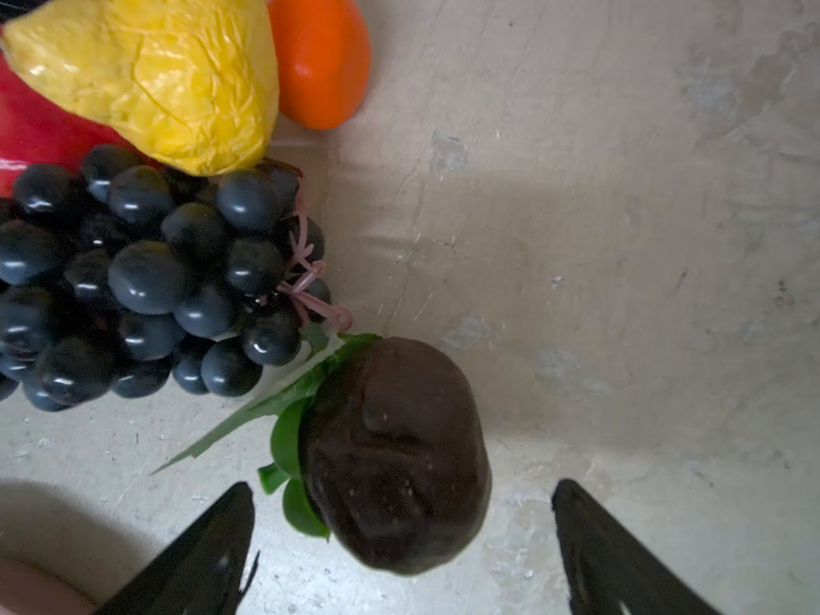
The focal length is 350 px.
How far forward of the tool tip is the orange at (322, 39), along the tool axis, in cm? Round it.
8
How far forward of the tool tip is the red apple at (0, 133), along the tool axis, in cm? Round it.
6
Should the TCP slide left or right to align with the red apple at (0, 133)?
left
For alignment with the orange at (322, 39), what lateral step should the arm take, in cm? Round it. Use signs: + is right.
-3
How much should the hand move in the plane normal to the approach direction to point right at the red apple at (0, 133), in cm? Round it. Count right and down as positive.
-13, -8
